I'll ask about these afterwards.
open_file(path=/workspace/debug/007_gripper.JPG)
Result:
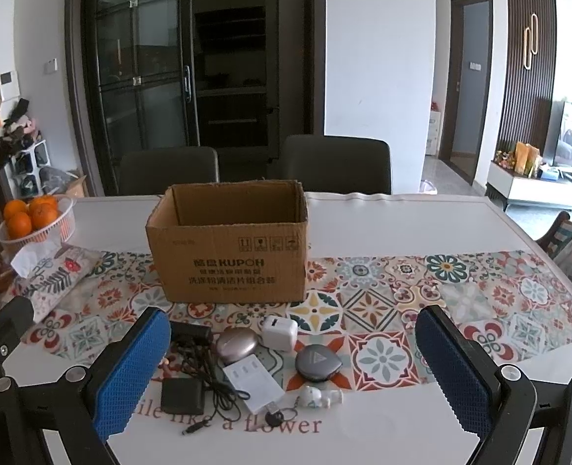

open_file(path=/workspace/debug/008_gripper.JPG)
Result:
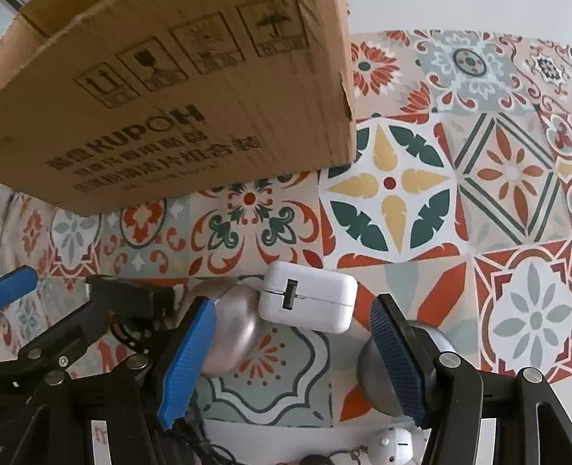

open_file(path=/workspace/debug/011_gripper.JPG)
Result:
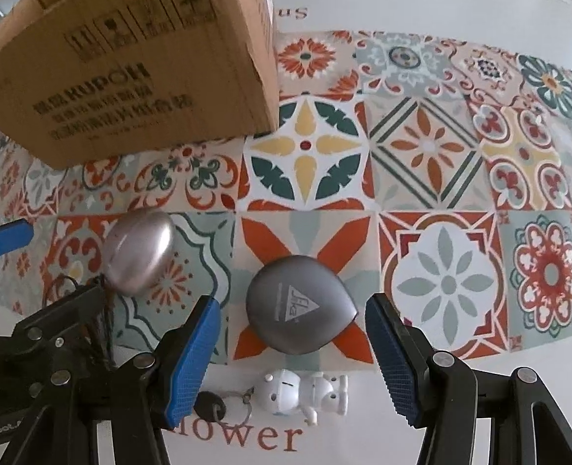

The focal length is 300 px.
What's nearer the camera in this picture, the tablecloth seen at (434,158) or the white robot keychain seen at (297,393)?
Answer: The white robot keychain.
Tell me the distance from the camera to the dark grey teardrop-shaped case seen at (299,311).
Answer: 5.9 in.
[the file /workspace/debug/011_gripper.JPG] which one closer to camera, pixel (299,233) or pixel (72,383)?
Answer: Pixel (72,383).
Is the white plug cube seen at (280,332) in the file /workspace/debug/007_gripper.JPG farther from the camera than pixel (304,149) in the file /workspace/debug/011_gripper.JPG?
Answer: Yep.
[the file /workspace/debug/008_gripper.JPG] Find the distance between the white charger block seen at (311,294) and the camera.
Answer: 5.3 in.
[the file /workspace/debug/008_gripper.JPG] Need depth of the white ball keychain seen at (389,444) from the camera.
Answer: 5.0 in.
